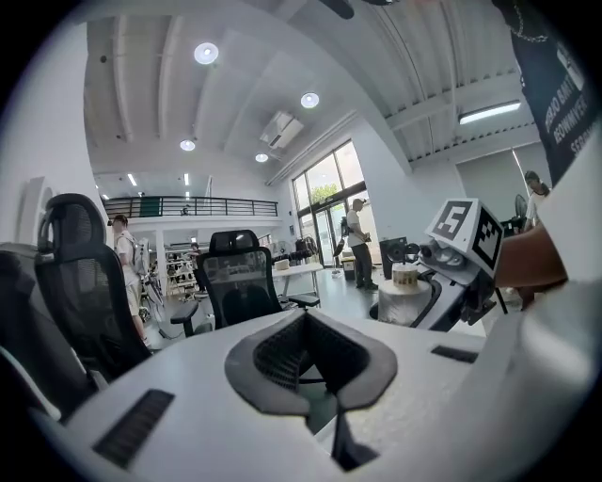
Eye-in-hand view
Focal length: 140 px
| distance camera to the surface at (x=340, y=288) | 2966 mm. |
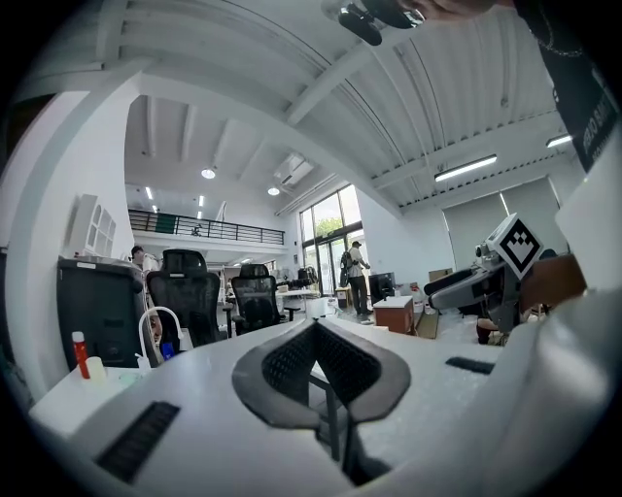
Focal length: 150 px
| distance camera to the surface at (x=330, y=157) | 1683 mm. |
